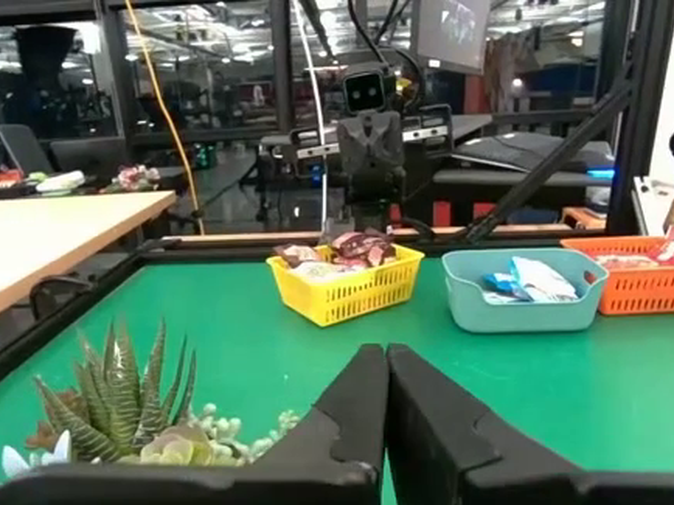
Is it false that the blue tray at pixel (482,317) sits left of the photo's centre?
yes
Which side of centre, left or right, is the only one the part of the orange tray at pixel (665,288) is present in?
right
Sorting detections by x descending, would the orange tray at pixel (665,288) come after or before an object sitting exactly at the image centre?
before
